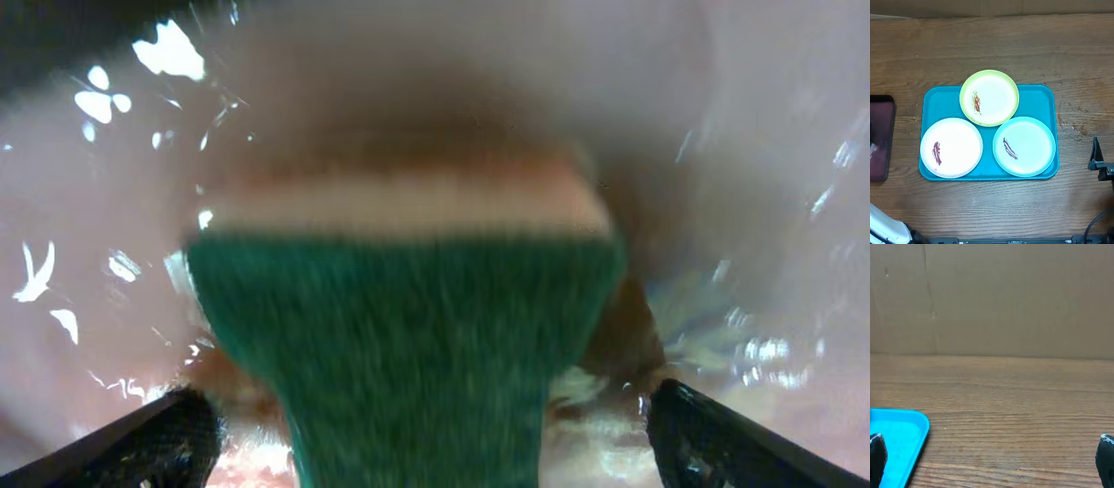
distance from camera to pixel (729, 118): 2.8in
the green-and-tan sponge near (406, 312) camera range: 2.7in
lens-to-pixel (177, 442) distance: 3.1in
